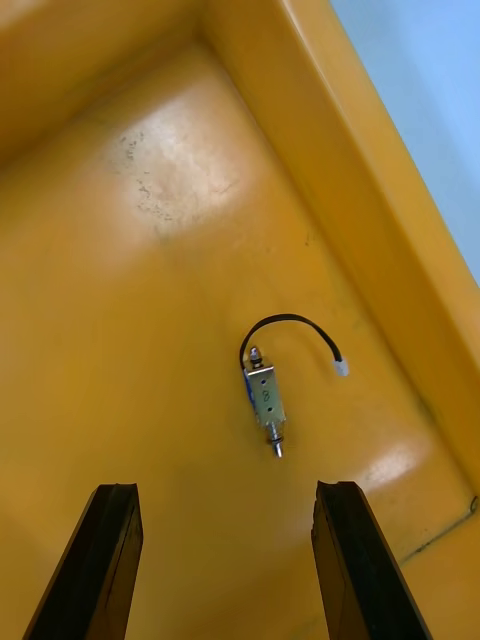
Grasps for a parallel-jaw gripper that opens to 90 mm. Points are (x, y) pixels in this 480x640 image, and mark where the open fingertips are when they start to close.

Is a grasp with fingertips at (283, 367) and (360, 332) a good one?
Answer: Yes

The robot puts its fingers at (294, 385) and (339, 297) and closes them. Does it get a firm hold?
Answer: No

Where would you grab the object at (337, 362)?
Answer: [[295, 351], [343, 333]]

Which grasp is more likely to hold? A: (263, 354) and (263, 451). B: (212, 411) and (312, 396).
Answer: B

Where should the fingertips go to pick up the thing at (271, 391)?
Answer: [[230, 411], [297, 391]]

